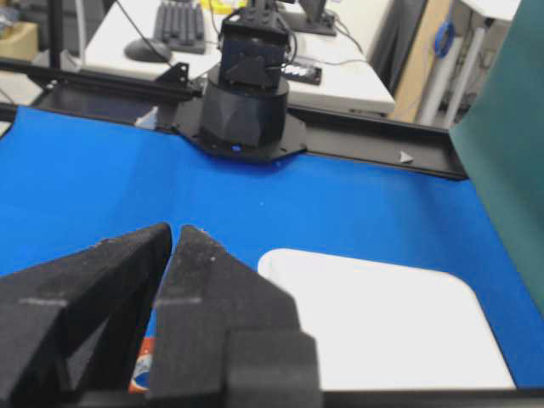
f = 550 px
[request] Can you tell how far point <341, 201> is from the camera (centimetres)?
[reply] Estimated at 74.4 cm.
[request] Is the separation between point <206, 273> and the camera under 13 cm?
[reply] yes
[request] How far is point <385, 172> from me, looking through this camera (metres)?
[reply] Somewhere near 0.832 m.
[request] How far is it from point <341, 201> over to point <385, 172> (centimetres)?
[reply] Around 12.6 cm.
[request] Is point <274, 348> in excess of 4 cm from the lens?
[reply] yes
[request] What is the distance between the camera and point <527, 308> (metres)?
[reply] Roughly 0.619 m.
